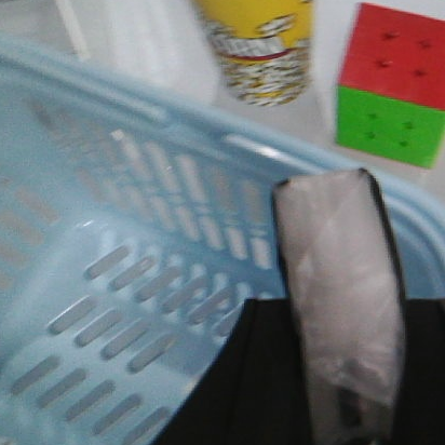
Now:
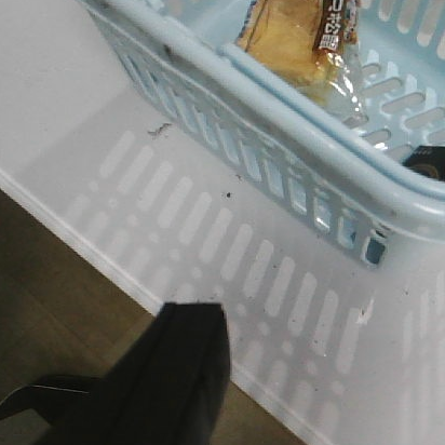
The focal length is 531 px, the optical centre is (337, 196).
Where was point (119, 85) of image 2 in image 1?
out of view
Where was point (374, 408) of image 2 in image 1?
out of view
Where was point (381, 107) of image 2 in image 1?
hidden
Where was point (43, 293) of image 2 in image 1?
out of view
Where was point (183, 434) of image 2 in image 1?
on the gripper
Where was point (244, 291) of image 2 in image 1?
out of view
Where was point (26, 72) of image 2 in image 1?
out of view
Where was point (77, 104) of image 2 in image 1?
out of view
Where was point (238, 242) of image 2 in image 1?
out of view
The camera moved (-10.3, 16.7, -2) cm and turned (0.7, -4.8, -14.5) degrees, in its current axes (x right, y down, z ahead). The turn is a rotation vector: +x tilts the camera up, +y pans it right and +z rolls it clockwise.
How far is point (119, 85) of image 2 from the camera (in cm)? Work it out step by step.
Match in image 1: out of view, so can't triangulate
Depth by eye ≈ 41.2 cm
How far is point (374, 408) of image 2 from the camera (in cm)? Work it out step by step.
Match in image 1: out of view, so can't triangulate
Depth by eye ≈ 33.1 cm
